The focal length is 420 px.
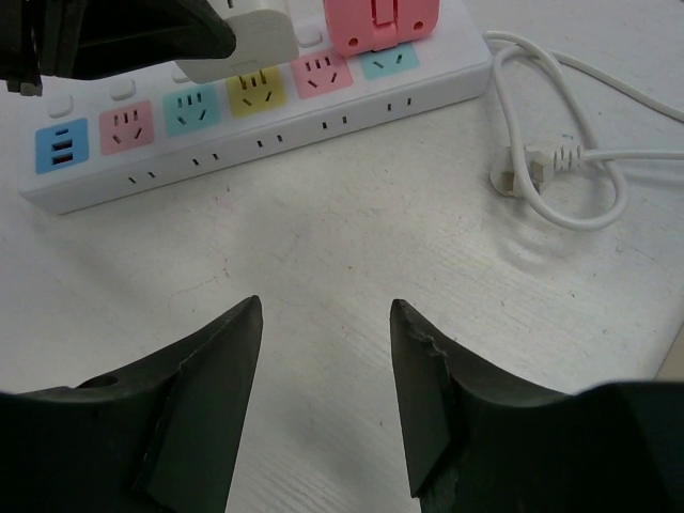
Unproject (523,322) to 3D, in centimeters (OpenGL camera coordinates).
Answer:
(9.8, -3.2, -22.6)

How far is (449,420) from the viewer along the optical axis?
7.0cm

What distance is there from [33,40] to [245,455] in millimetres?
201

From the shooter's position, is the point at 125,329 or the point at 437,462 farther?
the point at 125,329

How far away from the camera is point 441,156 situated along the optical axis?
0.872 feet

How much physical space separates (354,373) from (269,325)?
5.5cm

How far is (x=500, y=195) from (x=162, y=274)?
8.34 inches

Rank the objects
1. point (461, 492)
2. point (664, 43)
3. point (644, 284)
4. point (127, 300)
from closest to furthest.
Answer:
point (461, 492) → point (644, 284) → point (127, 300) → point (664, 43)

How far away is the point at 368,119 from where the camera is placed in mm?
270

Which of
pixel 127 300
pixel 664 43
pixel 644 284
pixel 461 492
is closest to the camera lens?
pixel 461 492

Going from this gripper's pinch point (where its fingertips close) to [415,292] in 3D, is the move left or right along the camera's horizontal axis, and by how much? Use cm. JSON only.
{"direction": "right", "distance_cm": 4.8}

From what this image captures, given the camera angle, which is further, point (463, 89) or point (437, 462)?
point (463, 89)

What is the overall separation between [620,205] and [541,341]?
0.082 meters

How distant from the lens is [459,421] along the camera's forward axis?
6.6cm

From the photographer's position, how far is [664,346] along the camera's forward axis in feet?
0.706

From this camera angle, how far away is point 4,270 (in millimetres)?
268

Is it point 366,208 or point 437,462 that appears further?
point 366,208

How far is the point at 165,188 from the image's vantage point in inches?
10.93

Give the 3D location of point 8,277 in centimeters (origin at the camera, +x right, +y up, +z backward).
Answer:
(-21.5, -0.9, -26.6)

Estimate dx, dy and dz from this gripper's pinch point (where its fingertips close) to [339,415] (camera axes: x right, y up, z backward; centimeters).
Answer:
(0.5, -6.3, -7.0)

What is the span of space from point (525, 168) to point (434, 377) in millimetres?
184

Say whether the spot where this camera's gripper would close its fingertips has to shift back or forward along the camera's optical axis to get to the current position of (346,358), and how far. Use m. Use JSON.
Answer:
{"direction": "forward", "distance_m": 0.079}

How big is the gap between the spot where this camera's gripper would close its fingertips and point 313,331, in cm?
8.9

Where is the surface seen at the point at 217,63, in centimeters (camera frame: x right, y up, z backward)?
(-6.7, 10.8, -22.4)

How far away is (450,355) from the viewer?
0.310ft

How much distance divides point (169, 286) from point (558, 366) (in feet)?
0.735

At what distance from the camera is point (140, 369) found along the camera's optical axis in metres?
0.085
